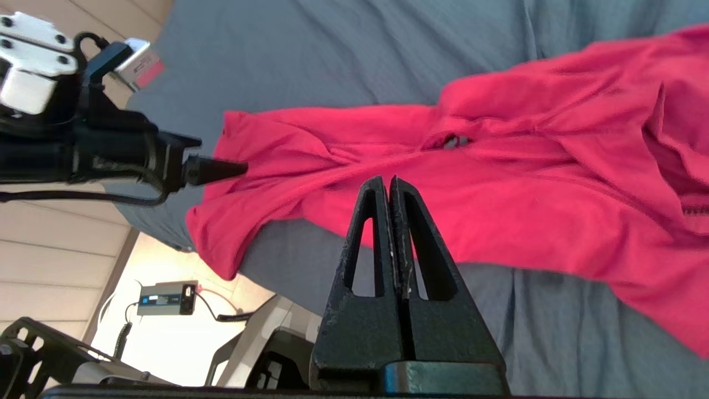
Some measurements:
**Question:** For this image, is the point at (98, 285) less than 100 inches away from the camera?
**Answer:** yes

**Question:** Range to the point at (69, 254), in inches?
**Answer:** about 55.1 inches

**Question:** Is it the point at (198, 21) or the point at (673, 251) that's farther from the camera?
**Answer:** the point at (198, 21)

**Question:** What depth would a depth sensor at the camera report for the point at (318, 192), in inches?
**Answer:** about 14.6 inches

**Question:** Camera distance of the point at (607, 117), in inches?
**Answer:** about 10.0 inches

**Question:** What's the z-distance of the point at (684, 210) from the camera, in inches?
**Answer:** about 9.5 inches

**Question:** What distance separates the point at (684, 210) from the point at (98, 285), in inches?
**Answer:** about 74.1 inches

